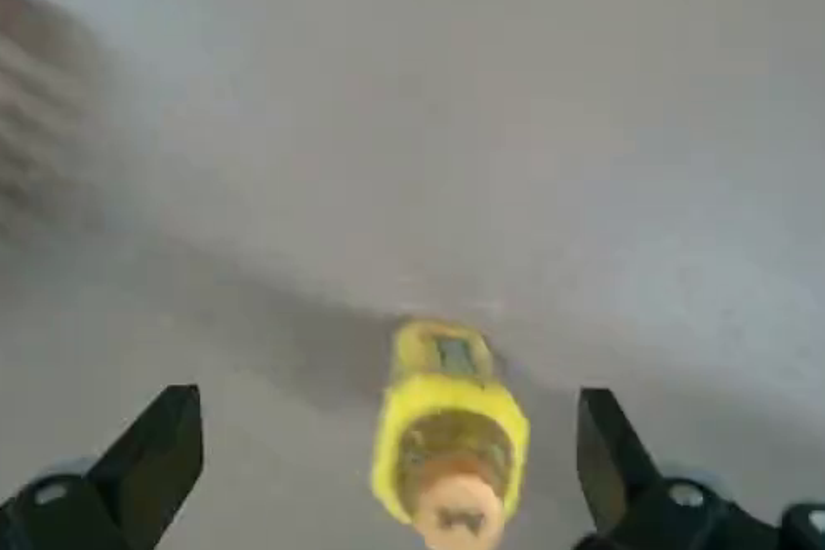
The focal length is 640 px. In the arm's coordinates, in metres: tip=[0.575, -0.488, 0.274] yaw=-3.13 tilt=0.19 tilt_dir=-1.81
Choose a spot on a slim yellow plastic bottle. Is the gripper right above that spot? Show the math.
Slim yellow plastic bottle: pixel (452, 431)
Going straight down, the gripper lands at: (403, 287)
Offset right in the image ≈ 0.023 m
Offset up in the image ≈ -0.055 m
Image right, in the arm's axes = (cos(yaw), sin(yaw)) = (cos(-3.13), sin(-3.13)) = (-1.000, -0.012)
Image up, in the arm's axes = (-sin(yaw), cos(yaw)) = (0.012, -1.000)
Move = offset right * image right + offset up * image up = 0.023 * (-1.000, -0.012) + (-0.055) * (0.012, -1.000) = (-0.024, 0.055) m
Goal = tip + move = (0.575, -0.488) + (-0.024, 0.055) = (0.551, -0.433) m
Distance to move = sqrt((-0.024)^2 + 0.055^2) = 0.060 m
Lined up (within 0.02 m)? 0.060 >= 0.02, so no
